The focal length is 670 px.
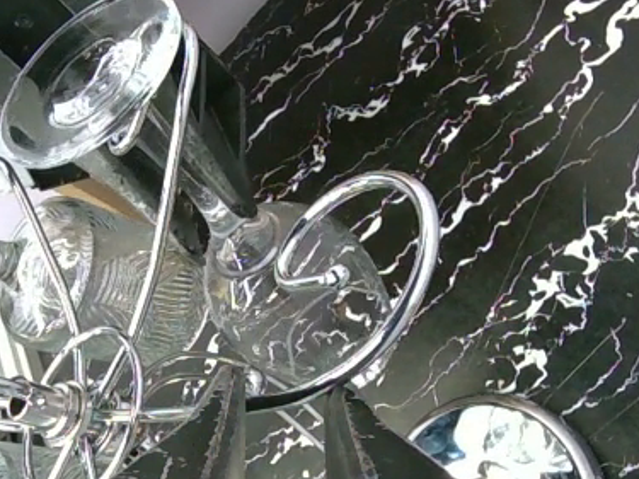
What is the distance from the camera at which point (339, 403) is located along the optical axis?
11.9 cm

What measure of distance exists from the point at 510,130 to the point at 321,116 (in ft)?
0.648

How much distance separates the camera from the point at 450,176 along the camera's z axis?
0.557m

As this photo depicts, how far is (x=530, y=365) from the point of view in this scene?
1.495 feet

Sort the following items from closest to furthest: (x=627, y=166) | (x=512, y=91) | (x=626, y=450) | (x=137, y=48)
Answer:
(x=137, y=48) < (x=626, y=450) < (x=627, y=166) < (x=512, y=91)

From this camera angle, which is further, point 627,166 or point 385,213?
point 385,213

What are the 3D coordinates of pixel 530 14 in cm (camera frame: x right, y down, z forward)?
(17.7, -18.7, 58.1)

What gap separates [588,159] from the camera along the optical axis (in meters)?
0.498

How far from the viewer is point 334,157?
0.636 m

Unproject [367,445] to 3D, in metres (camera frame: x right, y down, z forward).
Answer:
(0.007, 0.030, 0.096)

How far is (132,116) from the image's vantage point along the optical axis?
0.608 ft

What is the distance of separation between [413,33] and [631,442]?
1.350 ft

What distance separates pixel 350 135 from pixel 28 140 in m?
0.453

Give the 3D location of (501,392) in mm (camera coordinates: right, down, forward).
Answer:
(126, 106, 458)

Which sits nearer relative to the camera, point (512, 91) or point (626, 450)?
point (626, 450)

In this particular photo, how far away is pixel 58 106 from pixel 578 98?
42.9 centimetres

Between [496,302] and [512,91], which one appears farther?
[512,91]

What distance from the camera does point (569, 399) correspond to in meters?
0.433

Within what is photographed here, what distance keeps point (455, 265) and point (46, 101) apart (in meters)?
0.372

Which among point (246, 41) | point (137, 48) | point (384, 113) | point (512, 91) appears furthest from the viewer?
point (246, 41)

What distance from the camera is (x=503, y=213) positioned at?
51.6cm

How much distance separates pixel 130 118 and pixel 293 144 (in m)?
0.491

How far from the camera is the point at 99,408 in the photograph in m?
0.187
